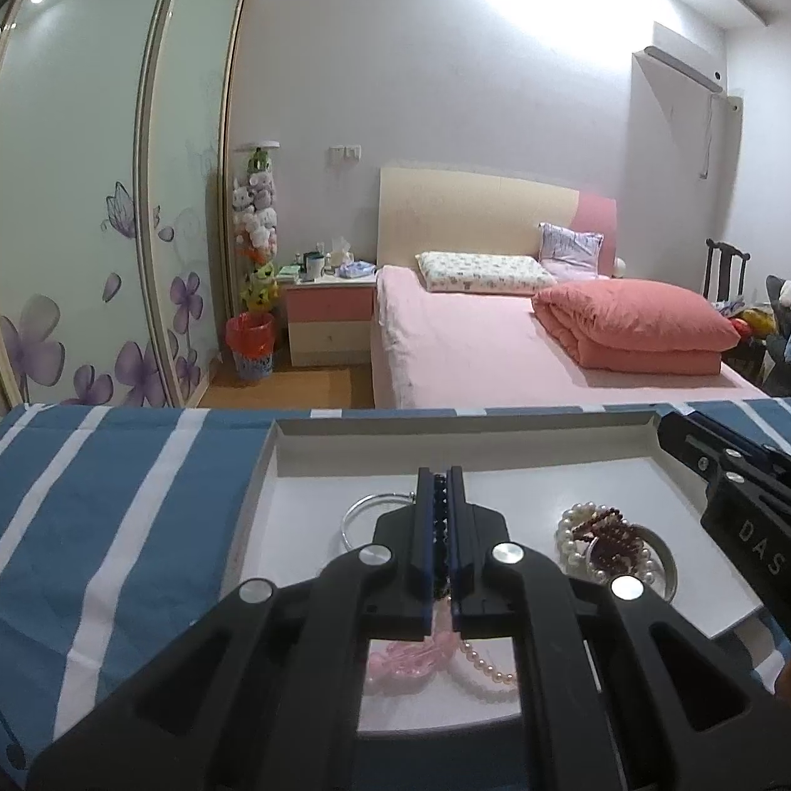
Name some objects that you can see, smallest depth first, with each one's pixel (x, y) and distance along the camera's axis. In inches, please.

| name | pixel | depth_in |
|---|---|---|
| pearl bracelet | [595, 543] | 8.0 |
| white tray | [528, 469] | 11.1 |
| pink folded quilt | [632, 326] | 42.7 |
| pink bed | [438, 350] | 47.3 |
| red trash bin | [250, 336] | 65.9 |
| white patterned pillow | [440, 271] | 67.1 |
| pink nightstand | [329, 318] | 71.6 |

